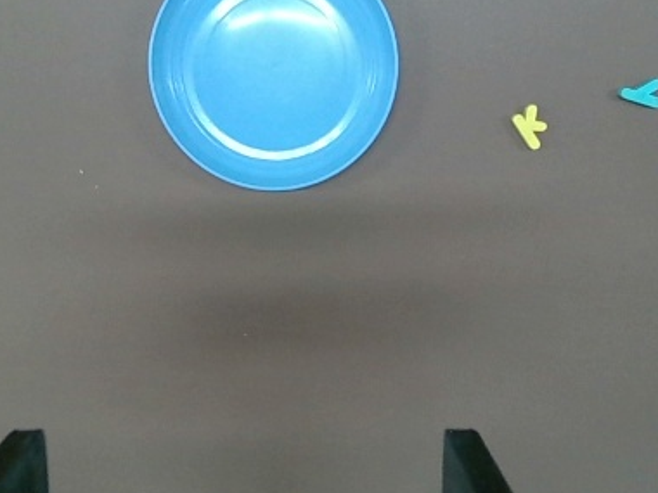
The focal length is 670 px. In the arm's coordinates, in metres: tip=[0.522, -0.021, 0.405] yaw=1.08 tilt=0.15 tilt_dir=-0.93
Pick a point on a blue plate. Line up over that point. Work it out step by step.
Blue plate: pixel (272, 63)
Spot straight below the gripper: (307, 159)
Gap right in the image ≈ -0.028 m
Gap up in the image ≈ 0.078 m
Image right, in the arm's axes = (cos(yaw), sin(yaw)) = (cos(1.08), sin(1.08)) = (0.471, 0.882)
Image up, in the arm's axes = (-sin(yaw), cos(yaw)) = (-0.882, 0.471)
Move = gap right * image right + gap up * image up = -0.028 * (0.471, 0.882) + 0.078 * (-0.882, 0.471) = (-0.082, 0.012) m
New position = tip + move = (0.522, -0.021) + (-0.082, 0.012) = (0.440, -0.009) m
Length of the move = sqrt((-0.082)^2 + 0.012^2) = 0.083 m
Lined up before moving (within 0.02 m)? 0.083 >= 0.02, so no
